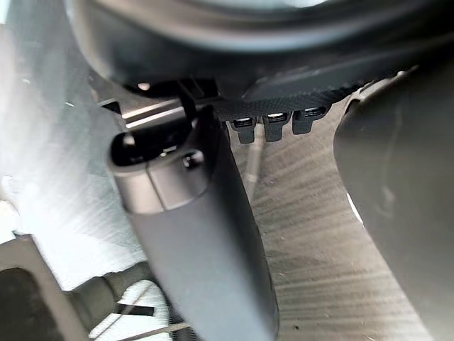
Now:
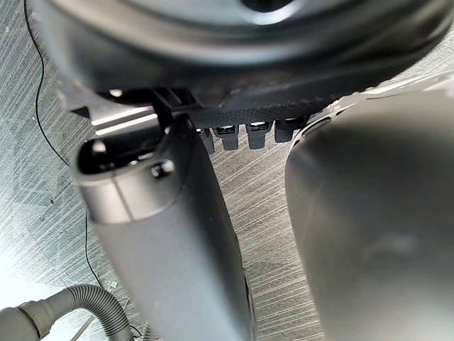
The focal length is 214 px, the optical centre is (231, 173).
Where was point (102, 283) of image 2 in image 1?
hidden
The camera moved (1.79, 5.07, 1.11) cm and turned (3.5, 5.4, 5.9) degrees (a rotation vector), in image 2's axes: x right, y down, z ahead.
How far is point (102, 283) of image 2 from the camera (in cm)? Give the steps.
In image 1: hidden, so can't triangulate
Depth ≈ 92.7 cm
